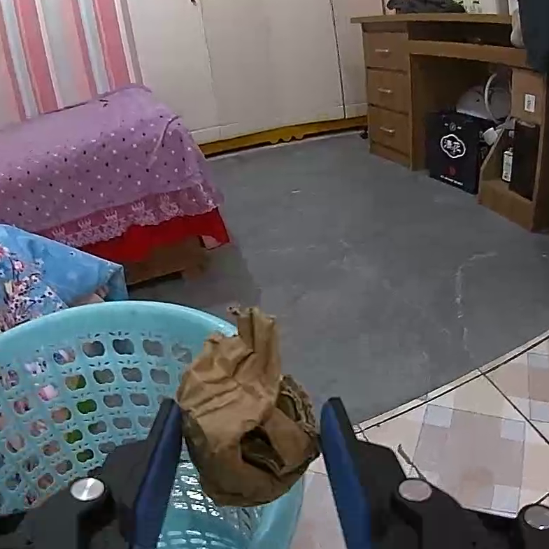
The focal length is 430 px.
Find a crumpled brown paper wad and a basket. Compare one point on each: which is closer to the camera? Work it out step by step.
Crumpled brown paper wad: at (247, 424), depth ≈ 10.7 cm
Basket: at (24, 354), depth ≈ 27.2 cm
Depths: 10.7 < 27.2
Answer: crumpled brown paper wad
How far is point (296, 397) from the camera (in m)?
0.121
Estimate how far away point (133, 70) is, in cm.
257.9
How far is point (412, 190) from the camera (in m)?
1.645
